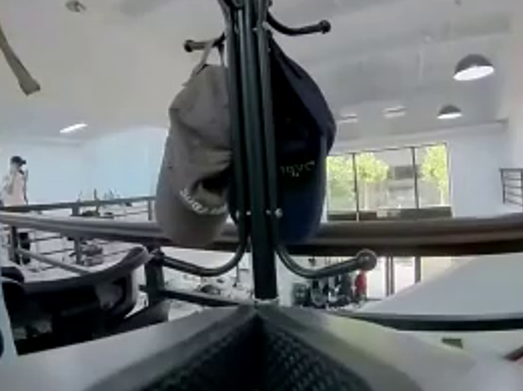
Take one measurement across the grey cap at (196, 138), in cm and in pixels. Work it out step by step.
Physical size ≈ 26.6 cm
Edge pixels: (188, 246), (202, 68)
Size in the image = √((202 − 188)² + (246 − 68)²) = 179 px
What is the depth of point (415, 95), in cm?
526.7
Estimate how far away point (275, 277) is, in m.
0.371
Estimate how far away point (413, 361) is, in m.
0.063
